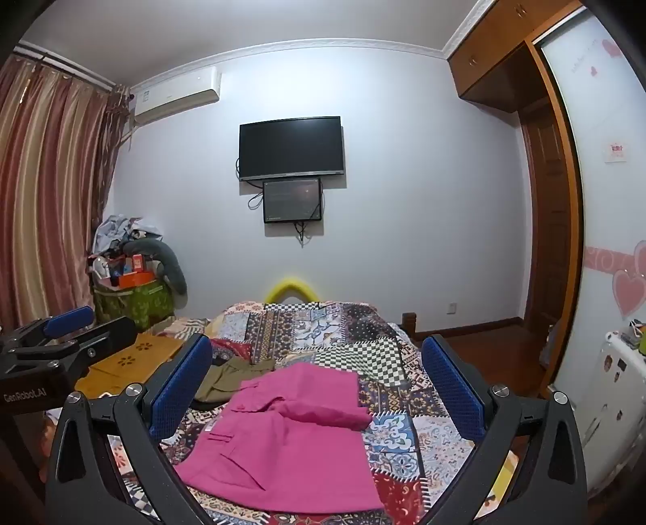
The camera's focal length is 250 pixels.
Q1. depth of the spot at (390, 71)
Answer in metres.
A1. 1.49 metres

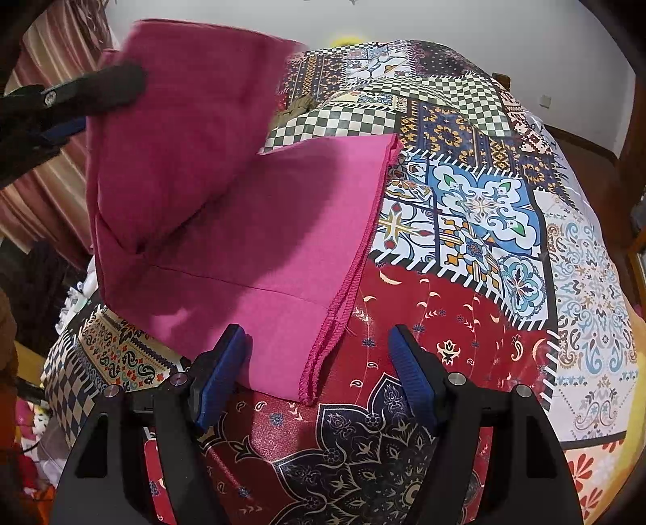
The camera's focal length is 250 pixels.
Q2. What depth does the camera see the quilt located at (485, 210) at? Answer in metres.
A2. 0.22 metres

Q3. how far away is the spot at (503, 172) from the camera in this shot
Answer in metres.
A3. 0.23 metres

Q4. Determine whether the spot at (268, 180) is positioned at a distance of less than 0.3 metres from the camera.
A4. Yep

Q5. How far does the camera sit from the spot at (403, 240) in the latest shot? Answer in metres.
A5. 0.16 metres

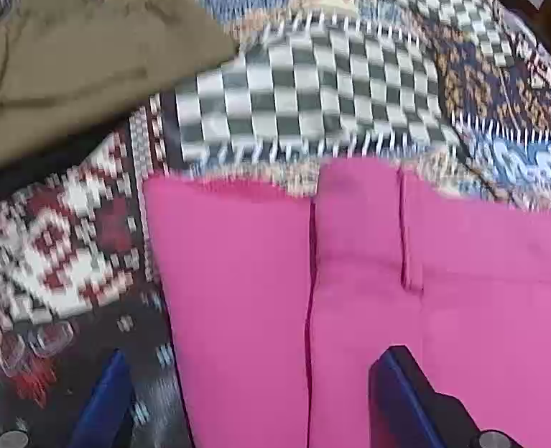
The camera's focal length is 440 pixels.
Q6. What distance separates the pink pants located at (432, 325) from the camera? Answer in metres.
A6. 0.14 metres

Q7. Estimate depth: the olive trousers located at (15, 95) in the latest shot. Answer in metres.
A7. 0.27 metres

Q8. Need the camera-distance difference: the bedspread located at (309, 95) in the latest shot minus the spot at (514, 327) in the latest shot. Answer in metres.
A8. 0.12 metres

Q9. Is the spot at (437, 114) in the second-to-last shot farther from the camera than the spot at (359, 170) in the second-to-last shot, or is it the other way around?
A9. The spot at (437, 114) in the second-to-last shot

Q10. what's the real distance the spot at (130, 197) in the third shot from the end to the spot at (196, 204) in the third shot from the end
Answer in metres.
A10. 0.75 metres

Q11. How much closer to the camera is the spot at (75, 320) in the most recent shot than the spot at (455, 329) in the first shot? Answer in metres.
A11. 1.67 metres

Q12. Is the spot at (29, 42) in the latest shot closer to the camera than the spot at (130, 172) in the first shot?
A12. Yep

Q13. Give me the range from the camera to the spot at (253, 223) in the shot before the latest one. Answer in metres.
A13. 0.16 metres

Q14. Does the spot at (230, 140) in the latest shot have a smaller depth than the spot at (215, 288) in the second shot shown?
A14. Nope

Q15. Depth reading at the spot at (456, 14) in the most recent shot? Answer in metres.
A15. 0.46 metres

